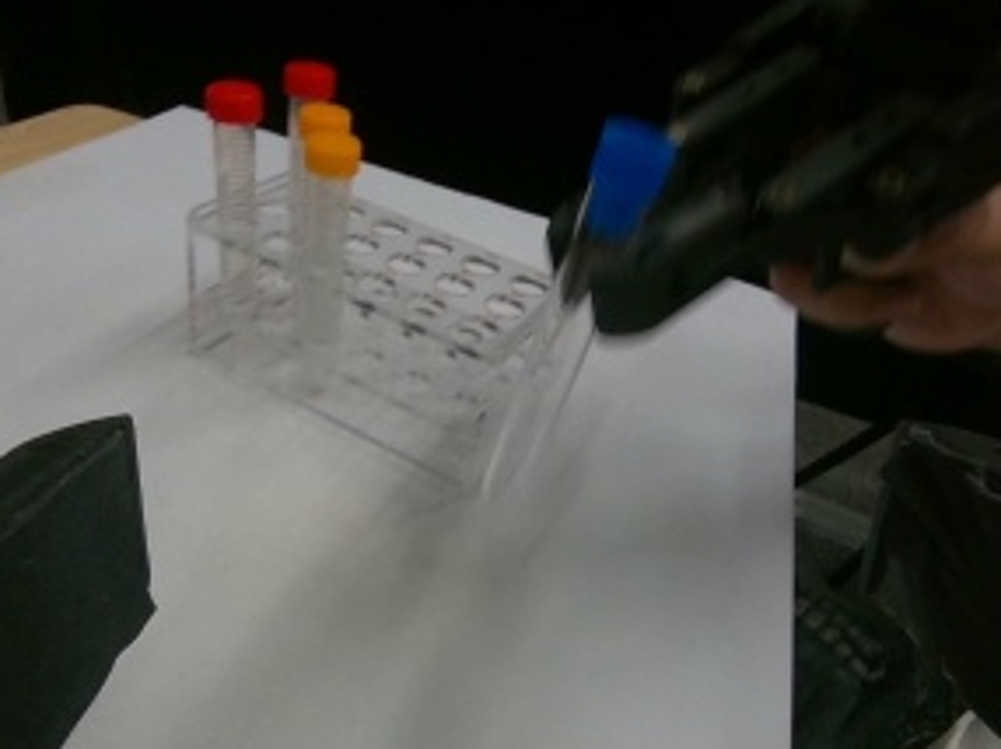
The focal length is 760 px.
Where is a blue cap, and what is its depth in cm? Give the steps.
Position in the image: (628, 173)
Edges: (608, 236), (645, 123)
Apparent size = √((645 - 608)² + (236 - 123)²) = 119 px
Actual size ≈ 2.5 cm
Depth = focal length · actual size / apparent size = 760 · 2.5 / 119 = 16.0 cm
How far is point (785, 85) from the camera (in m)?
0.199
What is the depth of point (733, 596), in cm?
30.3
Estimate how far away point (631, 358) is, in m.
0.432
